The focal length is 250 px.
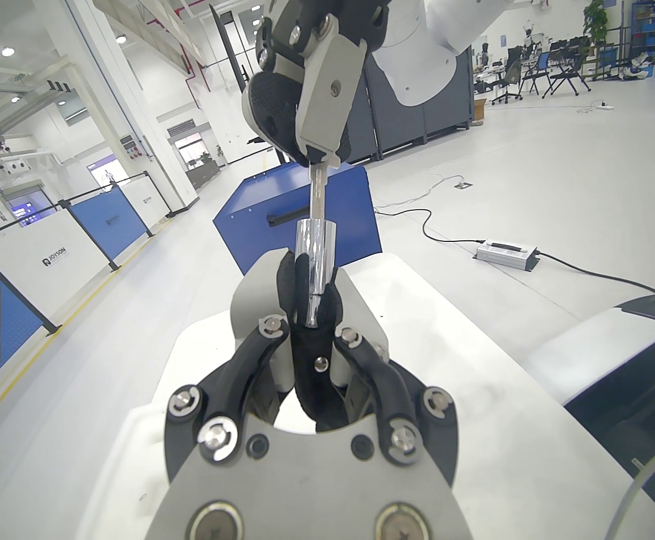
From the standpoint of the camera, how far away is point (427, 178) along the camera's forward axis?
272.9 cm

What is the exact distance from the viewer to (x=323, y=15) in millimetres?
95

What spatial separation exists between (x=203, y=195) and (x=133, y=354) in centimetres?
589.7

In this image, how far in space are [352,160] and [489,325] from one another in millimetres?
3714

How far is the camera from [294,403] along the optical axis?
370mm

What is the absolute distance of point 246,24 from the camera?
516.3 centimetres

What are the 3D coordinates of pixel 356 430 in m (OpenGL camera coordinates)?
(0.011, -0.041, -0.063)

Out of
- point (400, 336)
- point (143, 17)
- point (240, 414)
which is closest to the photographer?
point (240, 414)

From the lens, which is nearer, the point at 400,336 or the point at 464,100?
the point at 400,336

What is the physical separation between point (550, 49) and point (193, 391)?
8.00m

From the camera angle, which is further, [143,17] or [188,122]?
[188,122]

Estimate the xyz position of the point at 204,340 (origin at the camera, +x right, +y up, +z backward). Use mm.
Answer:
(-259, -157, -577)

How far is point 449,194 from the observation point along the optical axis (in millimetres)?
2248

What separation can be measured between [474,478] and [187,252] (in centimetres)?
358.6

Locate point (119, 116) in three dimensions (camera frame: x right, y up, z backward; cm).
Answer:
(-372.5, 304.4, -442.0)

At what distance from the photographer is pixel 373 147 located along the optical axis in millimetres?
3910

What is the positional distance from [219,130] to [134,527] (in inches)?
317.50

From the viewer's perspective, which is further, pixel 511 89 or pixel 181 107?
pixel 181 107

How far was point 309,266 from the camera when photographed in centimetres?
11.2

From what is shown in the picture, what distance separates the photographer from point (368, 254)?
714 mm

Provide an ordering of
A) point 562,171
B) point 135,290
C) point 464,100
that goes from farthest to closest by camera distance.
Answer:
point 464,100, point 135,290, point 562,171

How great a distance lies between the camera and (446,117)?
3829 millimetres

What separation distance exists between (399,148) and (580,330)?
4372 millimetres
